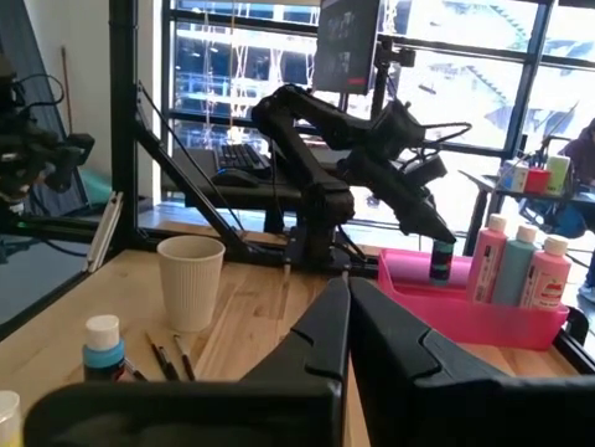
Q: Tell me how far into the scene the table at (270,328) sits, measured from the camera. Roughly is fine. Use a full sentence.
A: Measured from the camera, the table at (270,328) is 55 centimeters away.
Q: How far is the tray at (475,324) from where the picture was taken? Roughly is fine. Use a full sentence.
A: As far as I can tell, the tray at (475,324) is 55 centimeters from the camera.
Q: Between the tray at (475,324) and the table at (270,328), how far is it? Roughly is fine. Use a full sentence.
A: Measured point to point, the table at (270,328) and the tray at (475,324) are 28 centimeters apart.
Q: Give me the range from the camera to the surface at (443,22). Roughly is fine. Use a full sentence.
A: The depth of the surface at (443,22) is 325 centimeters.
